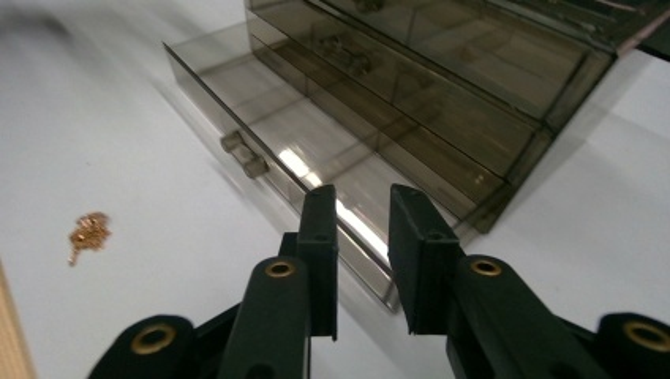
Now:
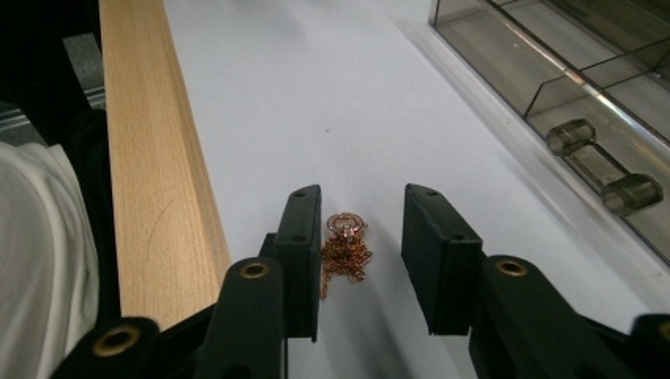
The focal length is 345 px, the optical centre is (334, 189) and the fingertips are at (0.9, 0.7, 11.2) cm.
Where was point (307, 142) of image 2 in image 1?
[72, 172]
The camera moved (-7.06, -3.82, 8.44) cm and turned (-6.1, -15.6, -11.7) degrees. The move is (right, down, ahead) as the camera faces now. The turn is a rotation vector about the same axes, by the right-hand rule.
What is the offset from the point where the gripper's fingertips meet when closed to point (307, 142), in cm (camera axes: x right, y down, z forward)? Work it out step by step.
Match in image 1: (72, 172)
Lens distortion: small
Corrected for the turn = (72, 172) rotated by (6.1, 15.6, 11.7) degrees = (205, 102)
Shift in x = 205 - 307 = -102 px
Pixels from centre = 205 - 334 = -129 px
Depth = (focal length * move right - pixels from centre * move ahead) / shift = (345 * (-7.06) - (-129) * 8.44) / (-102) = (-2435.7 - (-1088.76)) / (-102) = -1346.94 / (-102) = 13.2 cm
Right of the camera = (x - centre x) * depth / focal length = (307 - 334) * 13.2 / 345 = -1.0 cm
Down from the camera = (y - centre y) * depth / focal length = (142 - 189) * 13.2 / 345 = -1.8 cm
Offset = (right, down, depth) - fingertips = (-1.0, -1.8, 13.2) - (0.9, 0.7, 11.2) = (-1.9, -2.5, 2.0) cm
Between the fingers? no
